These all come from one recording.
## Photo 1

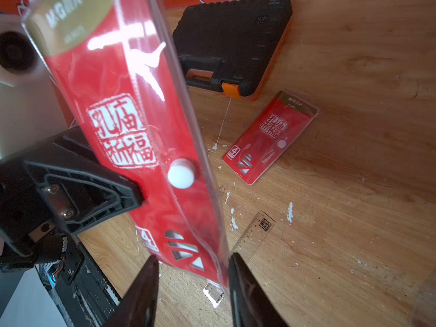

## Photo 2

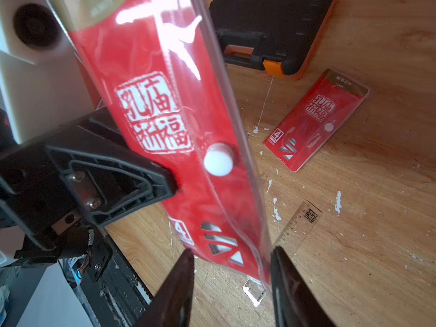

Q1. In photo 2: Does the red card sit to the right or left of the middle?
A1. Right.

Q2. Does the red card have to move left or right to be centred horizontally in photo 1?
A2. Left.

